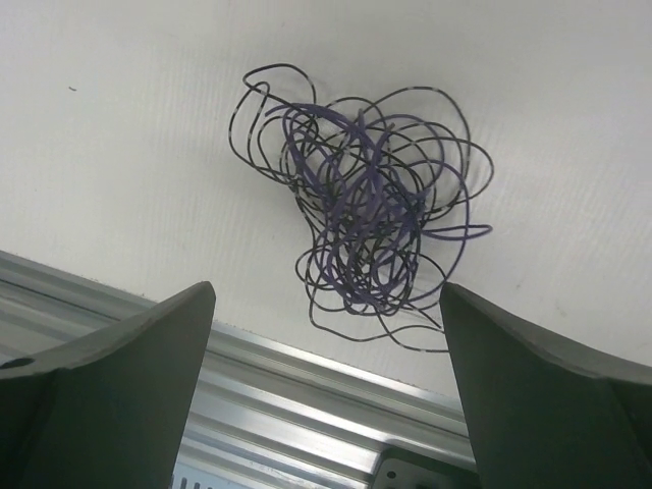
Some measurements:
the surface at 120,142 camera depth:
26.2cm
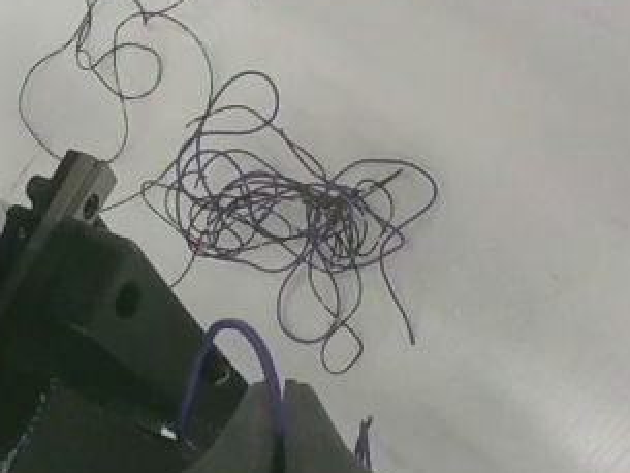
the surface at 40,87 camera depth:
64.3cm
